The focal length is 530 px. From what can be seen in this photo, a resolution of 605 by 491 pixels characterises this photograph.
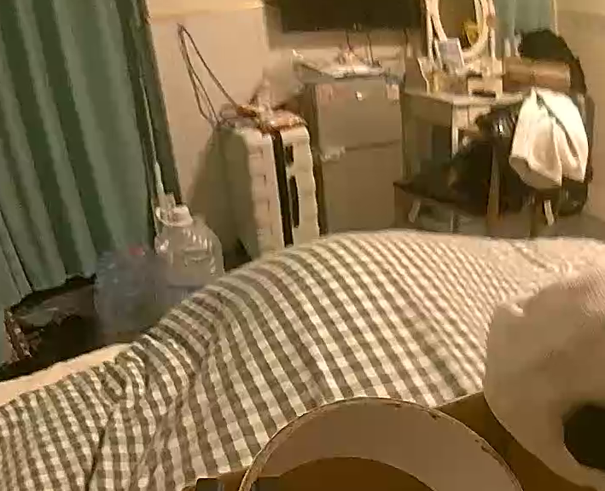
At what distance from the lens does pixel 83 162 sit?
7.175 ft

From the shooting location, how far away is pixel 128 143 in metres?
2.263

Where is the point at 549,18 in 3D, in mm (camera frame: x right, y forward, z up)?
(1467, 2671, 1407)

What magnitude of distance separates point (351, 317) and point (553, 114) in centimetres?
129.5

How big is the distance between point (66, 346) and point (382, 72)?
1.699 meters

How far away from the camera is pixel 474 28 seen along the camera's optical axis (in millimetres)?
2535

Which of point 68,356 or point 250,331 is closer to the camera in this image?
point 250,331

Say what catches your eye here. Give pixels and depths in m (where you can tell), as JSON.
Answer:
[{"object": "grey-and-white checked cover", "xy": [253, 324], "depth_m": 0.535}, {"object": "white tape roll", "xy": [474, 460]}]

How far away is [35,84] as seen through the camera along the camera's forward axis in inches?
78.06

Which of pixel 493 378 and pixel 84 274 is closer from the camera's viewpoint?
pixel 493 378

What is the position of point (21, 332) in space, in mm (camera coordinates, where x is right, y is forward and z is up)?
(-1124, 1877, -313)

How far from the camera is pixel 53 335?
1889mm

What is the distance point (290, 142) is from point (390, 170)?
1.676 ft

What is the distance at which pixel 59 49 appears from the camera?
6.501 ft

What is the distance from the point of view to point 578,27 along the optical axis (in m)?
2.553

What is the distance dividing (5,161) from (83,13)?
0.739 metres

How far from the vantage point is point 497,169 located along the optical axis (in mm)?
1597

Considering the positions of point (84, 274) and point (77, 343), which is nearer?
point (77, 343)
